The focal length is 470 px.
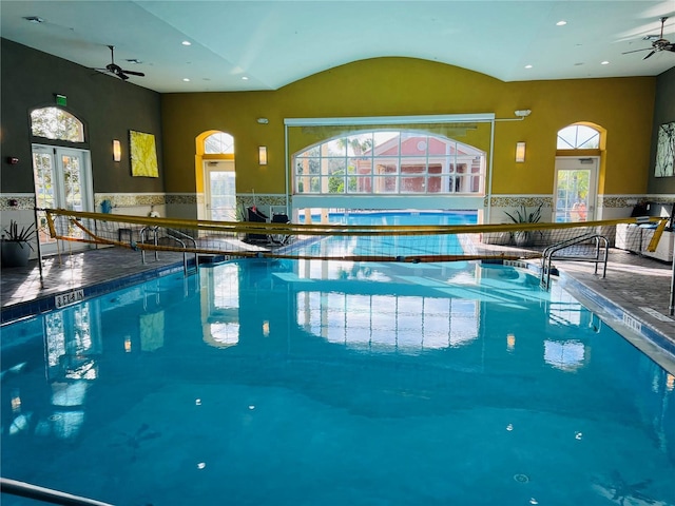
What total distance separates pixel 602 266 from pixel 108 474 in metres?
8.37

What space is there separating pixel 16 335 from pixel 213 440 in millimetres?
3406

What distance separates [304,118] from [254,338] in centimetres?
875

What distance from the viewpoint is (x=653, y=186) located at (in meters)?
11.1

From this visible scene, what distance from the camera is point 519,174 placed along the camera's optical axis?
12.0 metres

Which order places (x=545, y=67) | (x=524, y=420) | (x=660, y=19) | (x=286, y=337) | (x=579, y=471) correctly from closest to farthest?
(x=579, y=471), (x=524, y=420), (x=286, y=337), (x=660, y=19), (x=545, y=67)

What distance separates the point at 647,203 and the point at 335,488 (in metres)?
11.6

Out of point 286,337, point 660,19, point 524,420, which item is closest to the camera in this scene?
point 524,420

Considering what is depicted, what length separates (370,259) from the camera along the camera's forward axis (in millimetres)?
6410

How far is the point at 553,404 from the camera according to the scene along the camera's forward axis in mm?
3764

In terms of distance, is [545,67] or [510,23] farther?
[545,67]

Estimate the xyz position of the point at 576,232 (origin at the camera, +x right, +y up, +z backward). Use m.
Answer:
(6.18, 0.53, -12.04)

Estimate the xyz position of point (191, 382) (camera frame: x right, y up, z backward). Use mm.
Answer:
(-1305, -1154, -4156)

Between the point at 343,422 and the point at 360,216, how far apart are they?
62.3 ft

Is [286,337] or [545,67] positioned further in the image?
[545,67]

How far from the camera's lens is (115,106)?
36.5ft

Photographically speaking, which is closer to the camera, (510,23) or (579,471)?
(579,471)

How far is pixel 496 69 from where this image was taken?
11000 millimetres

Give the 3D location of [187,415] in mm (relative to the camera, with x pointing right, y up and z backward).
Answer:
(-1139, -1235, -3527)

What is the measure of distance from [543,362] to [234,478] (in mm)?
3281

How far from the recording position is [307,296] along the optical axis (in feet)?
24.1

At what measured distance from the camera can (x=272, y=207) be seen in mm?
13148

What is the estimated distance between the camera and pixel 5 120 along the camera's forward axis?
8.08m
